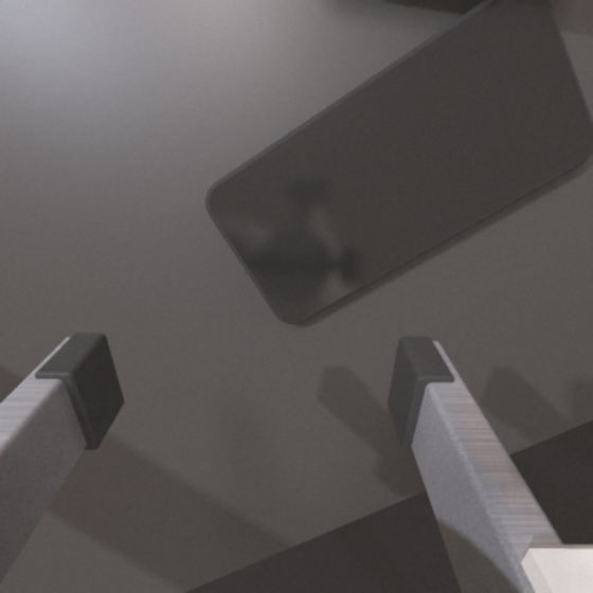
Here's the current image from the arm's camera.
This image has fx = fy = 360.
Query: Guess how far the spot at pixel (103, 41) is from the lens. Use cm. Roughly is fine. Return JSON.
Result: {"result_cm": 15}
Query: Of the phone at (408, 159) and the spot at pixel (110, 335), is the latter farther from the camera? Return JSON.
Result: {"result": true}
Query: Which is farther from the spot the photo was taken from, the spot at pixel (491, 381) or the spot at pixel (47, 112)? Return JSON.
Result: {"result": "spot at pixel (491, 381)"}
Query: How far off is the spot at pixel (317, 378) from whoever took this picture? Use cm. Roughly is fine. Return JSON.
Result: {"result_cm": 19}
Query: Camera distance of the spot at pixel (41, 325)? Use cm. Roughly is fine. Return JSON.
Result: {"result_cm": 19}
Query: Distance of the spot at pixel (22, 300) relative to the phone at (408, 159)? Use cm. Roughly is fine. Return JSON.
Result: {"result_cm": 20}
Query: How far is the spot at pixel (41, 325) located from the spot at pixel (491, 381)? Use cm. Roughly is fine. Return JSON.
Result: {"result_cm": 24}
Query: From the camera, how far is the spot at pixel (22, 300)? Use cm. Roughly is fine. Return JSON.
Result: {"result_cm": 18}
